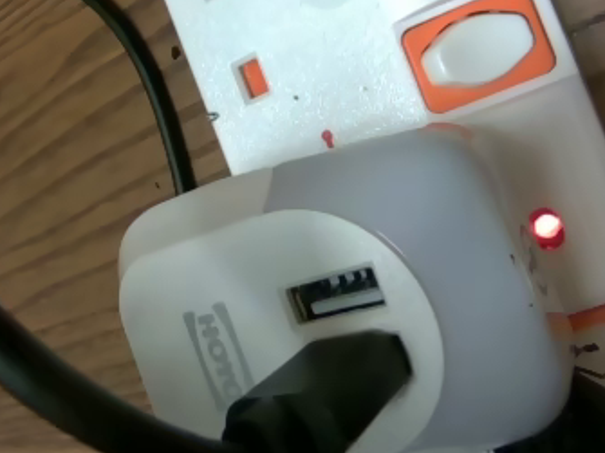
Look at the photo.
Counting only the direction the gripper points, the red light located at x=546, y=222 is ahead of the jaw tips by 0.4in.
Ignoring sideways offset, the switch located at x=483, y=46 is ahead of the fingertips along the approach axis by 1.0in.
In image space, the end effector points at the white adapter located at x=354, y=239 after moving up.
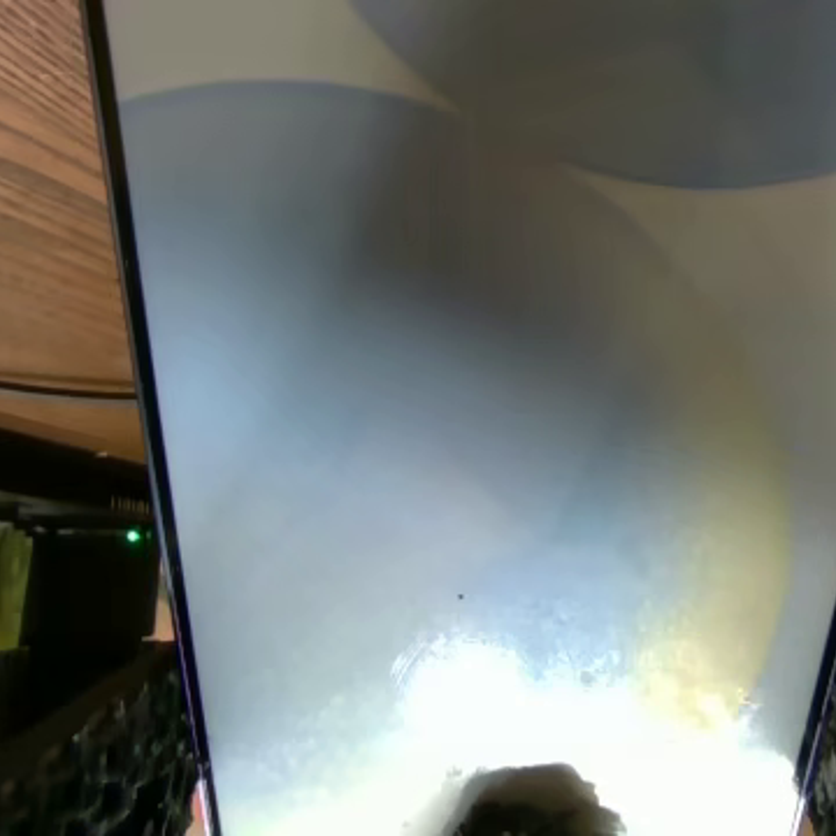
In image space, the end effector points at the slim rectangular smartphone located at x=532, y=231 after moving up.
